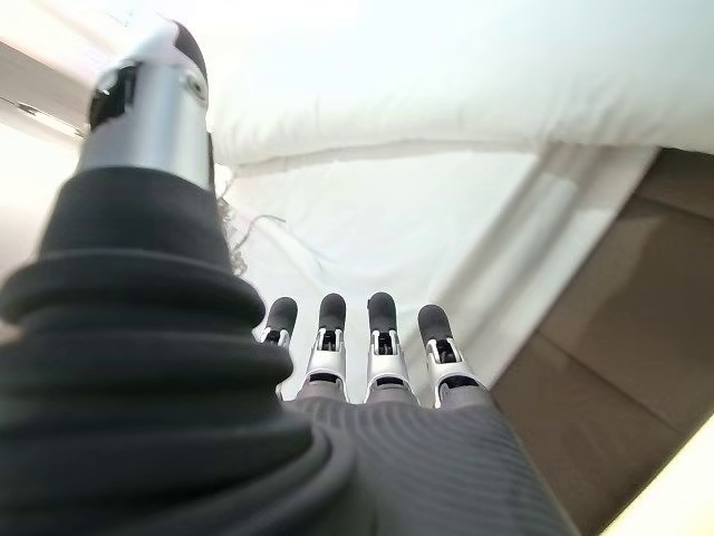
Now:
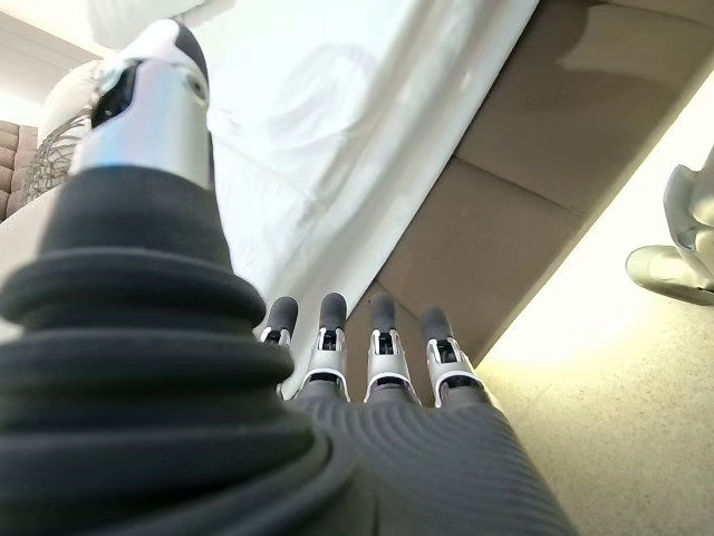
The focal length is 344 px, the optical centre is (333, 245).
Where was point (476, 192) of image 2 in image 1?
[554, 380]
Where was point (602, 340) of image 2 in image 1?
out of view
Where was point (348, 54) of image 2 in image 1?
[423, 242]
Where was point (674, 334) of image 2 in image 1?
out of view
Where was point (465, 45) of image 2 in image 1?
[536, 244]
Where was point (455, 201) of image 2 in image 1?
[531, 384]
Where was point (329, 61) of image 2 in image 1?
[404, 244]
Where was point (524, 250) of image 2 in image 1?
[613, 462]
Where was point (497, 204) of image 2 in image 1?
[578, 399]
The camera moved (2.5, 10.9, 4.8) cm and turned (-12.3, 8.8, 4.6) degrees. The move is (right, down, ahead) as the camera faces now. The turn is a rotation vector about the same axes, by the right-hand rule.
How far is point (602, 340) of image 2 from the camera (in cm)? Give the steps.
Same point in image 1: out of view, so can't triangulate
Estimated depth ≈ 48.2 cm
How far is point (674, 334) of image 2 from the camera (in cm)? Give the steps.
Same point in image 1: out of view, so can't triangulate
Estimated depth ≈ 44.1 cm
